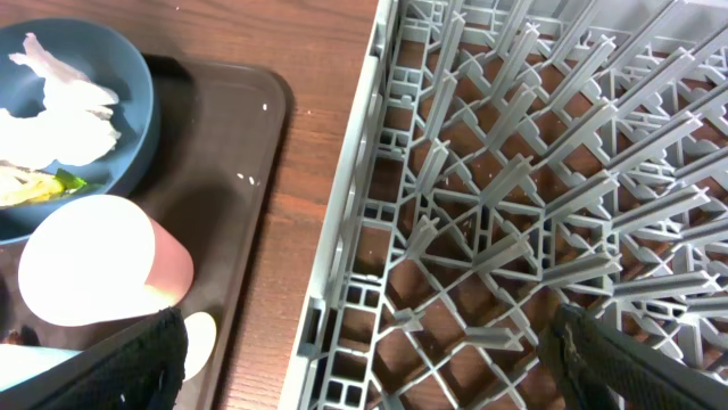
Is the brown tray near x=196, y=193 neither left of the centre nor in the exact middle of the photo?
no

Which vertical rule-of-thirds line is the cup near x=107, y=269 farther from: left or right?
right

